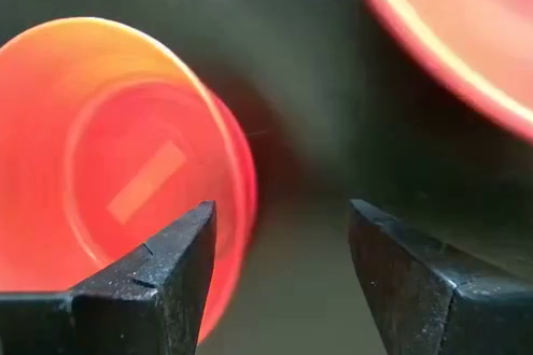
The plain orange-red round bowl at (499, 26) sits 10 cm from the camera.
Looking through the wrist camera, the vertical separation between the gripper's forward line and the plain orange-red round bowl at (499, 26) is 6 cm up.
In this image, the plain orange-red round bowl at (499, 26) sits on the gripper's right.
